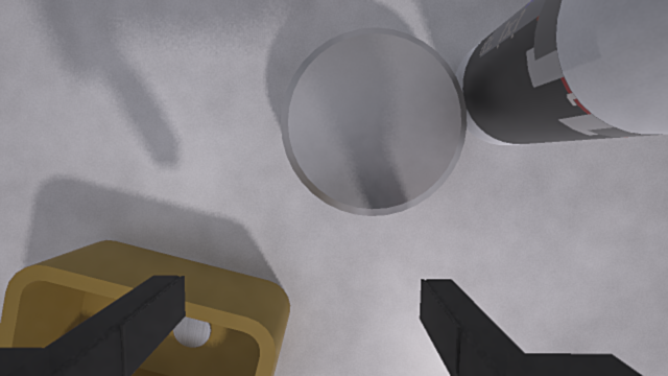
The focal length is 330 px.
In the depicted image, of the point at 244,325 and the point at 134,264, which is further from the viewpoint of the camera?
the point at 134,264

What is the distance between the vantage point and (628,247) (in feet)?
0.603

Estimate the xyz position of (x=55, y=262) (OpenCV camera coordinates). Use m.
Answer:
(-0.127, 0.034, 0.150)

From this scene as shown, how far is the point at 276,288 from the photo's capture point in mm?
184

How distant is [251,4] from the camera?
0.175 meters

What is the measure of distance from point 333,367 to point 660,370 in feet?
0.624

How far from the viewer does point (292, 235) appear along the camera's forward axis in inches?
7.35

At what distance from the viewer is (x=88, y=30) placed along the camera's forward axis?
0.584 ft

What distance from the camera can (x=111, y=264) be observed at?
16.1 centimetres

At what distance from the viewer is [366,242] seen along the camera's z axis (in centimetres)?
18.6

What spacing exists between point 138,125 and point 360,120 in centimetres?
12.7

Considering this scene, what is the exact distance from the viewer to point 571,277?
0.186 m

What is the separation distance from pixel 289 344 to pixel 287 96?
0.141 meters

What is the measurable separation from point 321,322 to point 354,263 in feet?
0.131

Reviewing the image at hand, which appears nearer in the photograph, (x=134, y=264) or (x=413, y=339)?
(x=134, y=264)

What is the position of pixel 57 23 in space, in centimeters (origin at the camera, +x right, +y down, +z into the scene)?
(-15.0, -8.9, 17.8)

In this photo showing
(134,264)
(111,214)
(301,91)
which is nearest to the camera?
(301,91)
